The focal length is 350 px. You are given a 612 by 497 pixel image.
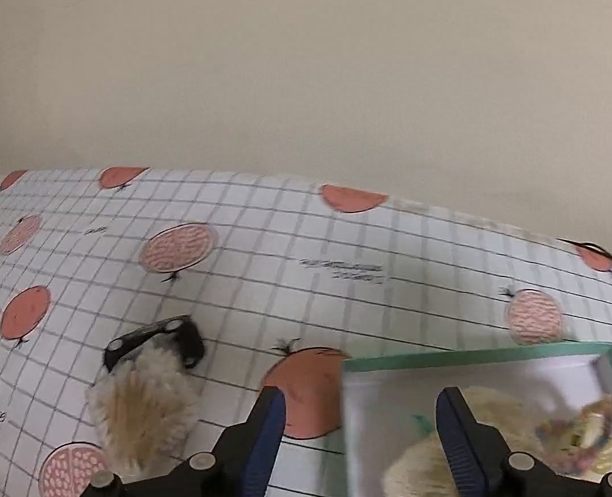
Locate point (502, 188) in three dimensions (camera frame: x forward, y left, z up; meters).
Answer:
(0.374, -0.233, 0.081)

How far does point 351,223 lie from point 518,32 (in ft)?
0.889

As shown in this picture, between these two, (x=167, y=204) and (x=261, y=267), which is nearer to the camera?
(x=261, y=267)

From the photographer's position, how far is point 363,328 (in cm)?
24.8

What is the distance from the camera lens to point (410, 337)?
242 millimetres

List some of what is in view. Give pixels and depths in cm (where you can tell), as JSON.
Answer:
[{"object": "teal-rimmed white box", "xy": [474, 359], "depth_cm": 20.4}, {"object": "cream lace scrunchie", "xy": [428, 489]}]

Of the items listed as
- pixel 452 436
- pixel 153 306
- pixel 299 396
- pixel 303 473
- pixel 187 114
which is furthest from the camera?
pixel 187 114

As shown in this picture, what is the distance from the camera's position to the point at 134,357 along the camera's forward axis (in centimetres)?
18.8

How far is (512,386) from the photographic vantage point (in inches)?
8.03

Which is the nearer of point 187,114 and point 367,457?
point 367,457

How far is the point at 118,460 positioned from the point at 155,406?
0.046 m

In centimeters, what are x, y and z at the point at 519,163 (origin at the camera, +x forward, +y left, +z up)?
(34.6, -24.2, 11.0)

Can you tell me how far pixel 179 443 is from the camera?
0.188 metres

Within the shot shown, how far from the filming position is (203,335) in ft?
0.804

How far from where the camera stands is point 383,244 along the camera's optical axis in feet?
1.014

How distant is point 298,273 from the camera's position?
0.939ft

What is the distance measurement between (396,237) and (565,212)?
25.3 cm

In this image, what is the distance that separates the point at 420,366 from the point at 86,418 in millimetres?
240
